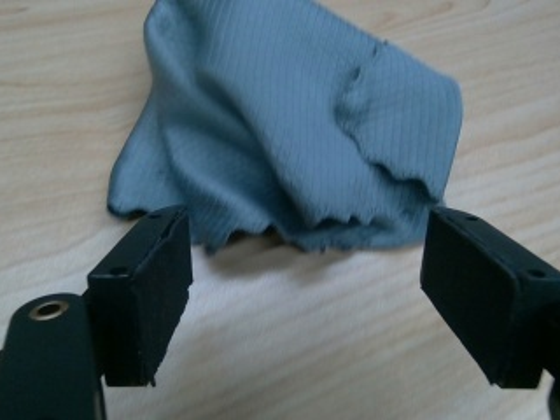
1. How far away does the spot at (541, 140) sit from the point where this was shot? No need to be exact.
19cm.
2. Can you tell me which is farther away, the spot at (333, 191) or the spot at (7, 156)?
The spot at (7, 156).
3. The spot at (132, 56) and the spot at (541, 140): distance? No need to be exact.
21cm.
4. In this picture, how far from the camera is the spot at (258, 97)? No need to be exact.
13cm.
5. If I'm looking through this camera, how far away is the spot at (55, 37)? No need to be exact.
19cm.
